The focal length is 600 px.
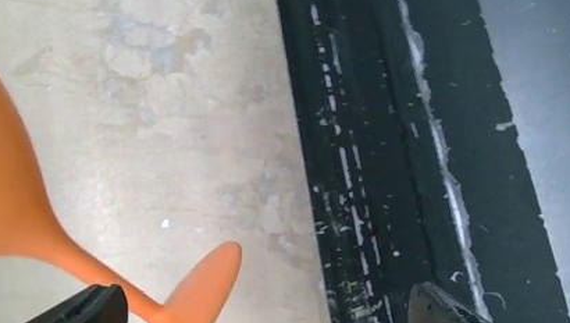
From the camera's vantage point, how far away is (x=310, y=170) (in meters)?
0.391

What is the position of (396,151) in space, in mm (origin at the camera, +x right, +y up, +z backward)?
(71, 6, -381)

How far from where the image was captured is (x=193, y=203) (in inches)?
15.58

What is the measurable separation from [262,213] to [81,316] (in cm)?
26.9

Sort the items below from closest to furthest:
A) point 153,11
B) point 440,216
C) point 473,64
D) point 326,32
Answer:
point 440,216 → point 473,64 → point 326,32 → point 153,11

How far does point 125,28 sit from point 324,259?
0.756 feet

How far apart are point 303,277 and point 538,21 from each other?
0.744ft

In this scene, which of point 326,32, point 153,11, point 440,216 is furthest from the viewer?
point 153,11

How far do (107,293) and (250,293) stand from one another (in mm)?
240

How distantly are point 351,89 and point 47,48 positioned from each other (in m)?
0.234

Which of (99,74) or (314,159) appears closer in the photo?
(314,159)

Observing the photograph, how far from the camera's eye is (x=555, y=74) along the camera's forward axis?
1.242ft

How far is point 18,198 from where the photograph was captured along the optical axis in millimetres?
183

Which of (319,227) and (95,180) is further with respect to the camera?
(95,180)

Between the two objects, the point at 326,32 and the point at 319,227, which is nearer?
the point at 319,227

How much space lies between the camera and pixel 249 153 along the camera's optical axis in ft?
1.320

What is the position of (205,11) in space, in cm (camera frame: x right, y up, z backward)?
(-5.9, 10.9, -44.8)

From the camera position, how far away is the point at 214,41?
437 mm

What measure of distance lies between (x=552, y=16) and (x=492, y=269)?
174 millimetres

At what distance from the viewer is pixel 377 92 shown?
0.397 metres

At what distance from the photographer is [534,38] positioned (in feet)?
1.279

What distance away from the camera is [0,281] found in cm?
39.8

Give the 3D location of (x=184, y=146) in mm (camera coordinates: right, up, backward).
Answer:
(-69, 9, -412)
